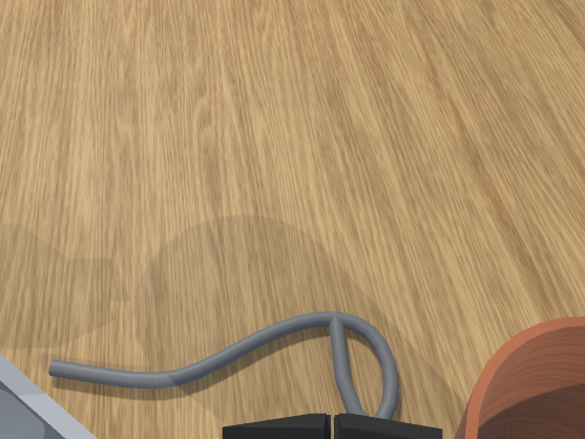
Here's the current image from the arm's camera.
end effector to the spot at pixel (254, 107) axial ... 20 centimeters
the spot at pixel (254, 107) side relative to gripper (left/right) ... left
